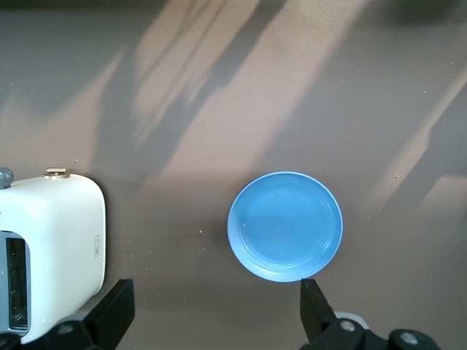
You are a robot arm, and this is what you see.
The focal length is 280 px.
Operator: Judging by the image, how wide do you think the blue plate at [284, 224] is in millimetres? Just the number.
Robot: 200
